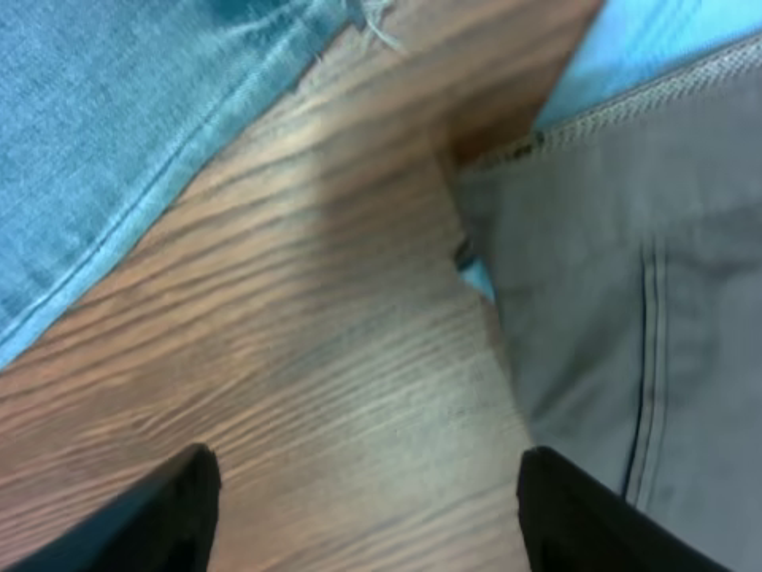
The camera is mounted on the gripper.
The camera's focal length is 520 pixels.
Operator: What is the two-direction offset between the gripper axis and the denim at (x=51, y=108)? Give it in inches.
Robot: Left 4.0 in / up 2.1 in
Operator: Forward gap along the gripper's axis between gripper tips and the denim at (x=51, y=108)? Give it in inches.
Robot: ~3.9 in
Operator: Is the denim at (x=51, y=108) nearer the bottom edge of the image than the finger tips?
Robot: No
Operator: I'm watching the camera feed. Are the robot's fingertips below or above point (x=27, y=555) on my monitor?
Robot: Above
